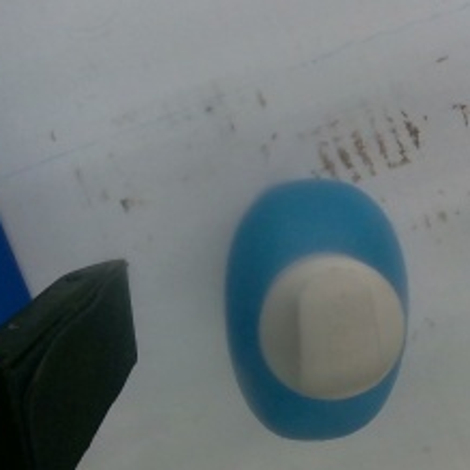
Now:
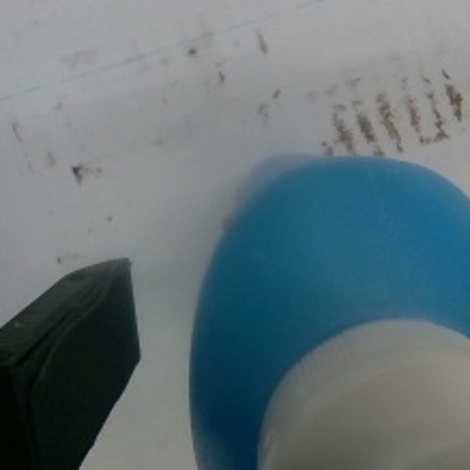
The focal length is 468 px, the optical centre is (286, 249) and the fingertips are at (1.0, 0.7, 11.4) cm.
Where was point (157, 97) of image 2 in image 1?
[183, 144]
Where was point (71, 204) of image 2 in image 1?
[120, 229]
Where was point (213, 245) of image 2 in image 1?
[227, 255]
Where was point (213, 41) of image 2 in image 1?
[224, 100]
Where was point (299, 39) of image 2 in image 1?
[289, 95]
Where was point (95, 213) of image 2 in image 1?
[139, 235]
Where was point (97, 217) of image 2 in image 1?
[140, 238]
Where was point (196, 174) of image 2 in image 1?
[215, 201]
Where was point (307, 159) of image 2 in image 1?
[291, 183]
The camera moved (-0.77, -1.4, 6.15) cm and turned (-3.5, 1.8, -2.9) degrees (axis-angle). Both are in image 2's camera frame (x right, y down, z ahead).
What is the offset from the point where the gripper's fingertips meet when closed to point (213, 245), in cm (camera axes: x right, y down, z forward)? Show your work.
Same point in image 1: (227, 255)
Lens distortion: small
Without the rotation = (227, 255) rotated by (3.5, -1.8, 2.9) degrees = (212, 223)
Shift in y = 223 - 245 = -22 px
Pixels from centre = 223 - 249 = -26 px
Depth = (focal length × move down - pixels from centre × move ahead) / shift = (468 × (-1.4) - (-26) × 6.15) / (-22) = (-655.2 - (-159.9)) / (-22) = -495.3 / (-22) = 22.5 cm
Right of the camera = (x - centre x) × depth / focal length = (213 - 286) × 22.5 / 468 = -3.5 cm
Down from the camera = (y - centre y) × depth / focal length = (245 - 249) × 22.5 / 468 = -0.2 cm
Offset = (right, down, depth) - fingertips = (-3.5, -0.2, 22.5) - (1.0, 0.7, 11.4) = (-4.5, -0.9, 11.1) cm
Would the fingertips close on that exact spot? no
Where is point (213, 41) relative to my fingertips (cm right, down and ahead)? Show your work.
Same point in image 1: (224, 100)
Lens distortion: small
Without the rotation = (224, 100) rotated by (3.5, -1.8, 2.9) degrees = (216, 64)
Shift in y = 64 - 41 = 23 px
Pixels from centre = 64 - 249 = -185 px
Depth = (focal length × move down - pixels from centre × move ahead) / shift = (468 × (-1.4) - (-185) × 6.15) / 23 = (-655.2 - (-1137.75)) / 23 = 482.55 / 23 = 21.0 cm
Right of the camera = (x - centre x) × depth / focal length = (213 - 286) × 21.0 / 468 = -3.3 cm
Down from the camera = (y - centre y) × depth / focal length = (41 - 249) × 21.0 / 468 = -9.3 cm
Offset = (right, down, depth) - fingertips = (-3.3, -9.3, 21.0) - (1.0, 0.7, 11.4) = (-4.3, -10.0, 9.6) cm
Would the fingertips close on that exact spot? no
